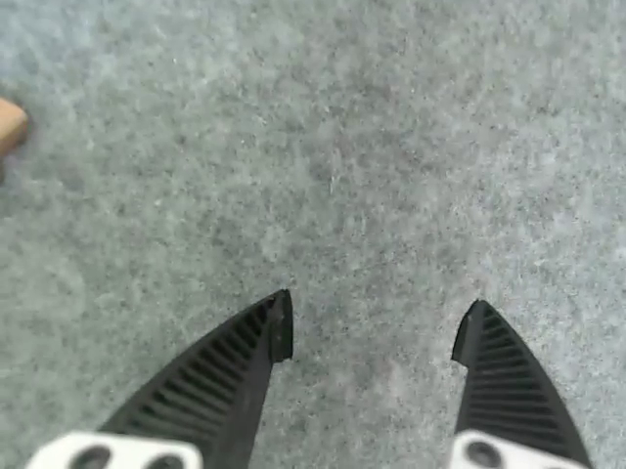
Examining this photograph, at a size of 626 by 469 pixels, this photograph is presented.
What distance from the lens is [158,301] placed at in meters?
0.13

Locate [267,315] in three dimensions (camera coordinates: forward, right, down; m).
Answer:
(0.117, -0.011, 0.022)

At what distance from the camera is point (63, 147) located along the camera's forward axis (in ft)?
0.39

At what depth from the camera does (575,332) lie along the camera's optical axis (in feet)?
0.56

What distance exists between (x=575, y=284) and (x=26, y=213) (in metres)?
0.18

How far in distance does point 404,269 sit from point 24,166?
0.379 ft

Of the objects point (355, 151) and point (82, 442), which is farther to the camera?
point (355, 151)

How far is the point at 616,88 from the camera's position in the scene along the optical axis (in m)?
0.18

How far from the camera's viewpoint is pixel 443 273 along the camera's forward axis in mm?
153

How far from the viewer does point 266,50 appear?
0.447 feet

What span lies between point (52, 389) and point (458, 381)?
126 millimetres

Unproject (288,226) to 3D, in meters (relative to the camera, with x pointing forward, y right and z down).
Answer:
(0.138, -0.006, -0.001)

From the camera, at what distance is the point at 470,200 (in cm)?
15.6

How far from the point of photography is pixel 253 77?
0.14 m

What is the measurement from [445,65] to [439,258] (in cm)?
6.7

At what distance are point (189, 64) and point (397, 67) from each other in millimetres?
68

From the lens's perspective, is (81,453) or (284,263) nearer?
(81,453)

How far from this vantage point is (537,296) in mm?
164

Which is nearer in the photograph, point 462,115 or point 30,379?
point 30,379

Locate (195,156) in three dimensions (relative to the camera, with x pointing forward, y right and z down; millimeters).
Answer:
(130, -33, -21)

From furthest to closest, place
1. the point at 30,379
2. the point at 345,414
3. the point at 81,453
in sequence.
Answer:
1. the point at 345,414
2. the point at 30,379
3. the point at 81,453

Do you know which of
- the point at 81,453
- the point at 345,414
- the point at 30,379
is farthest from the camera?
the point at 345,414
